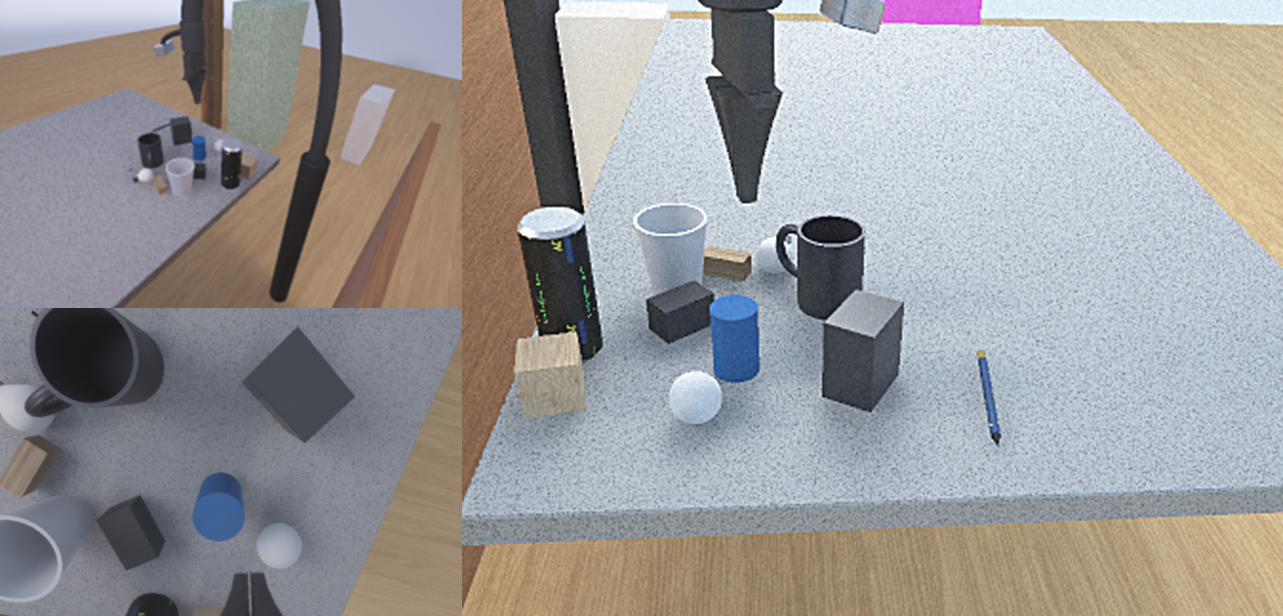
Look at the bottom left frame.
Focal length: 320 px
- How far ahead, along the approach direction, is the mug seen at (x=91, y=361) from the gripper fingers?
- about 16.3 centimeters
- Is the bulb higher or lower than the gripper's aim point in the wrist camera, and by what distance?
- up: 7.8 centimeters
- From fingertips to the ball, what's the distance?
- about 14.6 centimeters
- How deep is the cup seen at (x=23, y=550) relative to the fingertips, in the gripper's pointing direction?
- about 13.0 centimeters
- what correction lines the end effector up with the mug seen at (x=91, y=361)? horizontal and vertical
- left: 13.1 centimeters; up: 11.2 centimeters
